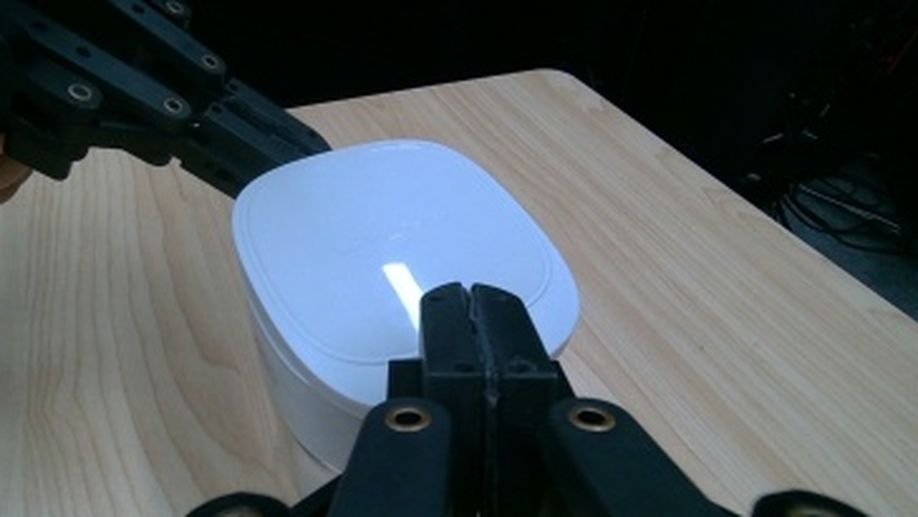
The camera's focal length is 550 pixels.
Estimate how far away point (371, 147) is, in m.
0.161
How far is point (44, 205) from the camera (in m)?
0.317
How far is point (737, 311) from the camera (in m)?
0.295
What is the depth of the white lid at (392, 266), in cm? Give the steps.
Real span ≈ 6.8 cm
Opposite edges: (263, 307), (532, 223)
Span in pixels = √((532 − 263)² + (307 − 223)²) = 282 px
Depth = focal length × real span ÷ span in pixels = 550 × 6.8 ÷ 282 = 13.3 cm
